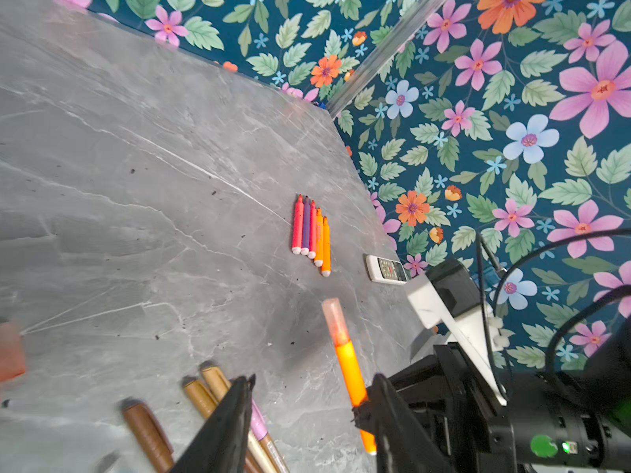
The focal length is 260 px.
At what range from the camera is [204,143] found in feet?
1.328

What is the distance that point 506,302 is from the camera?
612mm

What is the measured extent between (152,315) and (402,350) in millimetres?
452

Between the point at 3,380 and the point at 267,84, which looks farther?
the point at 267,84

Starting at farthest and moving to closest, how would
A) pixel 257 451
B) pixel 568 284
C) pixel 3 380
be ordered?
pixel 568 284, pixel 257 451, pixel 3 380

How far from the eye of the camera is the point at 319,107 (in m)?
0.744

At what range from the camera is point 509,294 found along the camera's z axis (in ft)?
1.982

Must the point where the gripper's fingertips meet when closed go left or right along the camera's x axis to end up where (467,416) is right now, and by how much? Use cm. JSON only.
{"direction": "right", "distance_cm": 10.5}

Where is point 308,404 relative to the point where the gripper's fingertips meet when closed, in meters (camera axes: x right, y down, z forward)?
(-0.009, 0.150, 0.242)

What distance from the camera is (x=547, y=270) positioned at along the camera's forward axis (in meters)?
0.556

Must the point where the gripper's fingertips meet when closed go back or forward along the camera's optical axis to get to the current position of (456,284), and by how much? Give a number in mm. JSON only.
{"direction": "forward", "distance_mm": 88}

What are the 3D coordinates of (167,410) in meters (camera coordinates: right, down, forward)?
(-0.134, 0.148, 0.238)

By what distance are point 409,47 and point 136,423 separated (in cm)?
83.9

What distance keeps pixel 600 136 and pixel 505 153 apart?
0.460 ft

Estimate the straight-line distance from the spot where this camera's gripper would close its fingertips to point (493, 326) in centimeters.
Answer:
15.1

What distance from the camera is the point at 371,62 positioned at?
2.344 feet

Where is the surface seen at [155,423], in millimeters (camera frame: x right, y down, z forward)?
(-137, 150, 225)

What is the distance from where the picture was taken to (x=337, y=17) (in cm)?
57.1

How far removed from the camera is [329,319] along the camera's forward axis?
22.0 centimetres

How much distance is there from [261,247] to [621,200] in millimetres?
641

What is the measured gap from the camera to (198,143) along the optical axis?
0.397 metres

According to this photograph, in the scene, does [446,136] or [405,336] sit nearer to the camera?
[405,336]

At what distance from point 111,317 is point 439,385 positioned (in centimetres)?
28.2

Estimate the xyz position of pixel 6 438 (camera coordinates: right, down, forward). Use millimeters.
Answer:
(-207, 126, 175)

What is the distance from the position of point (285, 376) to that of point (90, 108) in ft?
1.245

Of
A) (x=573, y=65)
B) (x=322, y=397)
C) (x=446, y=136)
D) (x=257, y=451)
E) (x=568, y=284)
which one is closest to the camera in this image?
(x=257, y=451)

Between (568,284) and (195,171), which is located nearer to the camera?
(195,171)
